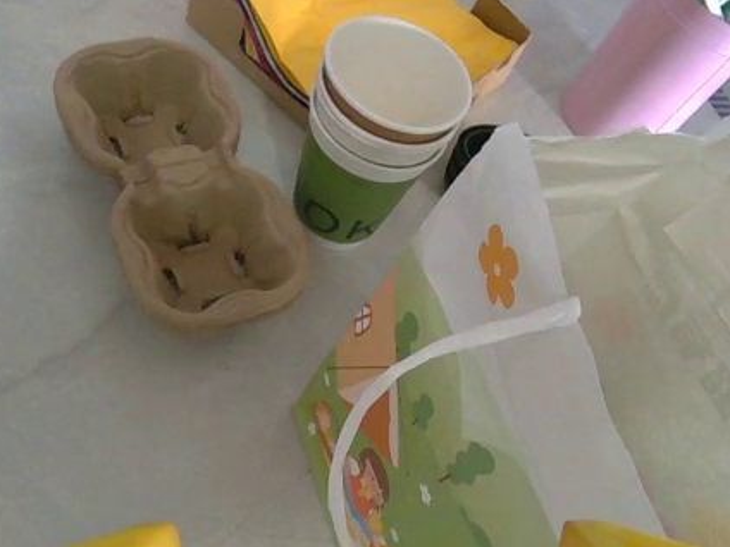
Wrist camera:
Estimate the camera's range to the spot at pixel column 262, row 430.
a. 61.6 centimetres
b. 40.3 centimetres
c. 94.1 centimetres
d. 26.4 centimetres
b.
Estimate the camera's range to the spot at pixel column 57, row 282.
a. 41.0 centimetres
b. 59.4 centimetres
a.
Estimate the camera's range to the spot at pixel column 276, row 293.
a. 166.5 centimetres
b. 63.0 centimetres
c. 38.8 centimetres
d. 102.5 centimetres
c.
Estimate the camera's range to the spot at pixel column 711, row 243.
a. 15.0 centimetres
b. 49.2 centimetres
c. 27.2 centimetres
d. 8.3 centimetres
c.
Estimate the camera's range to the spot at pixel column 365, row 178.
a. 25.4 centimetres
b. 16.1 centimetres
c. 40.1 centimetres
c.
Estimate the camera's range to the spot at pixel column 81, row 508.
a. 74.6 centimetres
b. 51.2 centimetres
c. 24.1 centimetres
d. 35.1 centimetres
d.
